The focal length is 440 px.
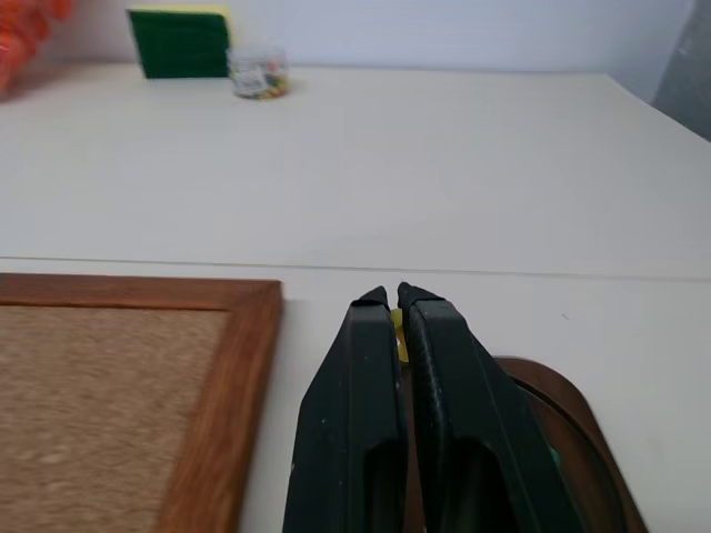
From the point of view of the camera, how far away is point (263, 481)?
0.136m

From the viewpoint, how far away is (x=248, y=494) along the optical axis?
0.133m

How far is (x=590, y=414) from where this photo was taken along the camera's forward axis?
15.2 cm

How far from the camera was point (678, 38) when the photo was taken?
511mm

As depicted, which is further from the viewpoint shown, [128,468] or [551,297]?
[551,297]

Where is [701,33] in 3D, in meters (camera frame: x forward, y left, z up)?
(0.505, -0.416, 0.273)

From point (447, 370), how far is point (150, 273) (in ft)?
0.606

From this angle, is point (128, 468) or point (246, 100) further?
point (246, 100)

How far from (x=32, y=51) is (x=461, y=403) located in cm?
57.0

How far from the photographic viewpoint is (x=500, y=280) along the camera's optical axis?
22.3cm

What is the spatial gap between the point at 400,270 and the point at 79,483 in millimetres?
157

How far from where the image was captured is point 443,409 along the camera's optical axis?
0.201 ft

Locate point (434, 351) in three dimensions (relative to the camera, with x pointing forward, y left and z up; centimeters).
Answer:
(7.1, -1.4, -1.4)

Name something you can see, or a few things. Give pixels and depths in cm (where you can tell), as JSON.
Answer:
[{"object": "tray", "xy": [578, 416], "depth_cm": 14.9}, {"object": "yellow pushpin", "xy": [399, 331]}]

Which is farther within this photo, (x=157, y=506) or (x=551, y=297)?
(x=551, y=297)

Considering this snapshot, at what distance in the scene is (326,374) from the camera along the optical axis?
0.229 ft

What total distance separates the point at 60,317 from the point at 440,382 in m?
0.170

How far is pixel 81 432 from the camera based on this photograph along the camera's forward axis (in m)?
0.137
